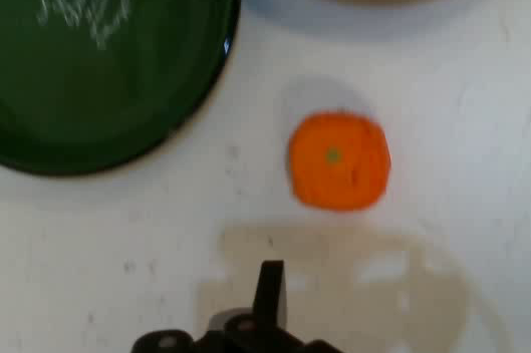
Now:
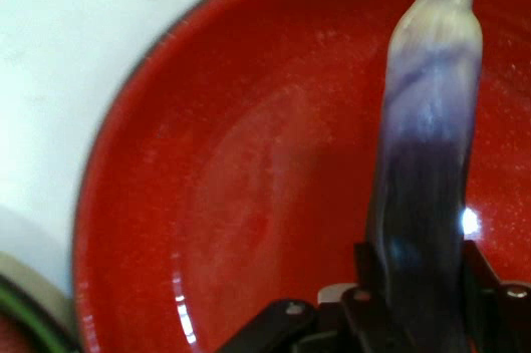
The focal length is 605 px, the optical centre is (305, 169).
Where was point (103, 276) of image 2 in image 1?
out of view
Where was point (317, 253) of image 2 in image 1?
out of view
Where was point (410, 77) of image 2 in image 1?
out of view
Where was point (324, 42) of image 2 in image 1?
out of view
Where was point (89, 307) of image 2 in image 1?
out of view
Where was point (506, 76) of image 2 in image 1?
out of view
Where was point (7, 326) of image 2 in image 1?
out of view
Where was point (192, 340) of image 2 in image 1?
out of view
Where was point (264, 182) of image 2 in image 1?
out of view
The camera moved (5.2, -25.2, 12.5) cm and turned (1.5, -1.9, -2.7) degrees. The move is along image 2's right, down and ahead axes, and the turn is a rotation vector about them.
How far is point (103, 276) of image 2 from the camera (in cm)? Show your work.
Same point in image 1: out of view, so can't triangulate
Depth ≈ 24.9 cm
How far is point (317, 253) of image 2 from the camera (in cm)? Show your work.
Same point in image 1: out of view, so can't triangulate
Depth ≈ 26.1 cm
